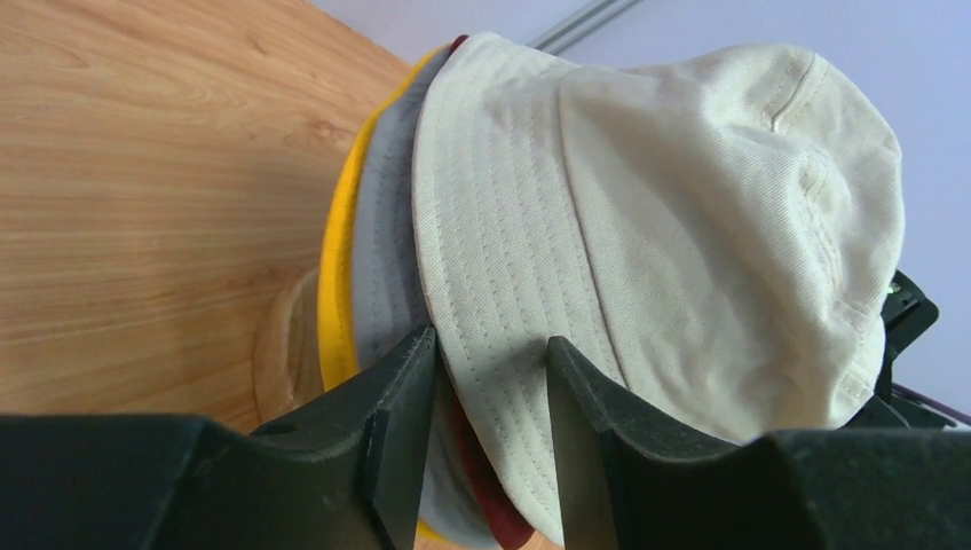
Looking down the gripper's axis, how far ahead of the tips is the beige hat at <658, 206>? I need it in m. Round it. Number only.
0.04
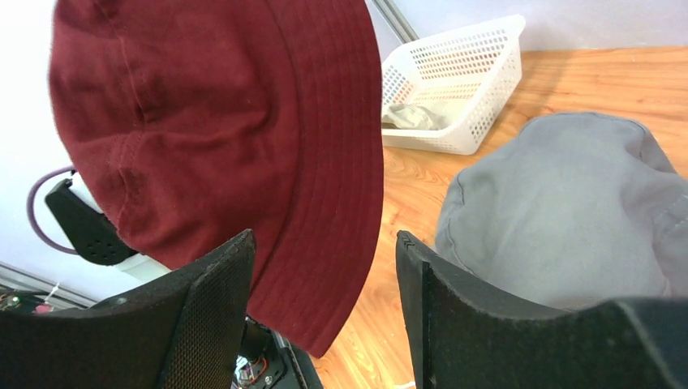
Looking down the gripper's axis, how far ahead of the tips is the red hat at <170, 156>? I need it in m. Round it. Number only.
0.04
